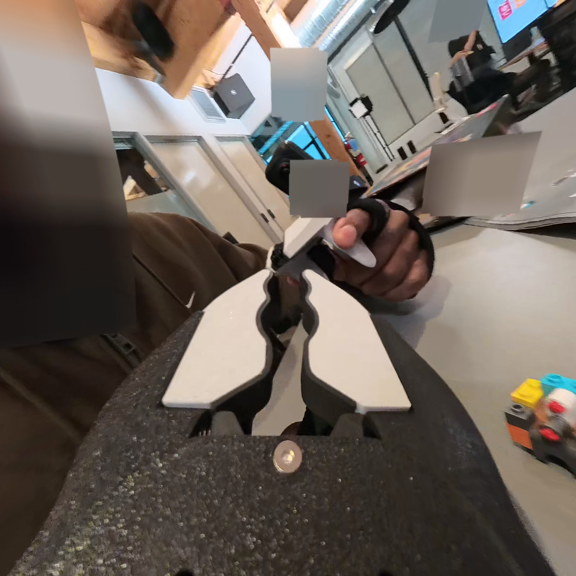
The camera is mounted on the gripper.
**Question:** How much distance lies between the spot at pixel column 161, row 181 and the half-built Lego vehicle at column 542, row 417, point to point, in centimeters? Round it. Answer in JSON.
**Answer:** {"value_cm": 322}

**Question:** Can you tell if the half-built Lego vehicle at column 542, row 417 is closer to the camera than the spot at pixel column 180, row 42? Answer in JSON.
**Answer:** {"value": true}

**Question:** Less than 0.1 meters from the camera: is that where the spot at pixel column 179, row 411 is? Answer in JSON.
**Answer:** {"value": true}

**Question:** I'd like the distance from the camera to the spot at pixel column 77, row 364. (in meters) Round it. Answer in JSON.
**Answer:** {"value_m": 0.22}

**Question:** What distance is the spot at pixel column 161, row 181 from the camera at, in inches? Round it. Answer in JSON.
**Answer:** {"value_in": 105}

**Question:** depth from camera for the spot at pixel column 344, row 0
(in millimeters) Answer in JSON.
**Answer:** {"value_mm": 3370}

